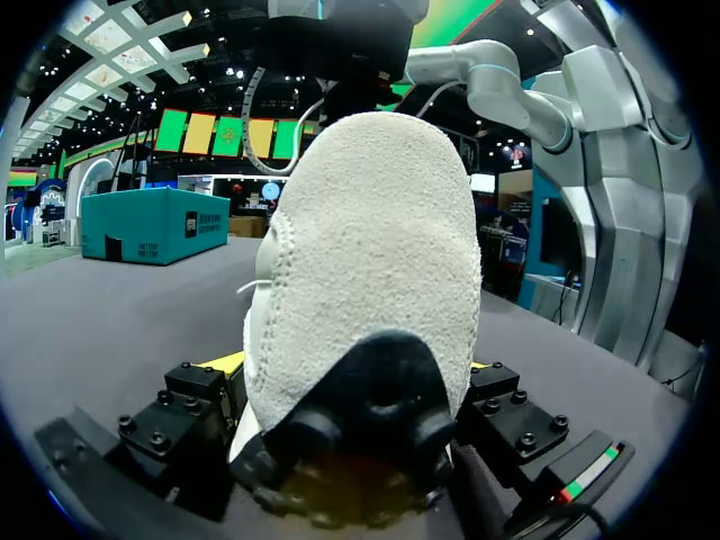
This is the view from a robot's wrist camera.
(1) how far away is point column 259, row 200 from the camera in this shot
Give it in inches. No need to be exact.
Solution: Somewhere near 164 in.
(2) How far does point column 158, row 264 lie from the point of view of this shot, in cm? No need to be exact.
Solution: About 33 cm.
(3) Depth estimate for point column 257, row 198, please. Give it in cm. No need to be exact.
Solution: That's 416 cm.
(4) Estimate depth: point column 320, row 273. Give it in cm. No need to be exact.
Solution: I'd estimate 5 cm.
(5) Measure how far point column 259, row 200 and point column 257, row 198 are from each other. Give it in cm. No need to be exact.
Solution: Somewhere around 8 cm.
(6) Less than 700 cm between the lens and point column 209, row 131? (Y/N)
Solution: Y.
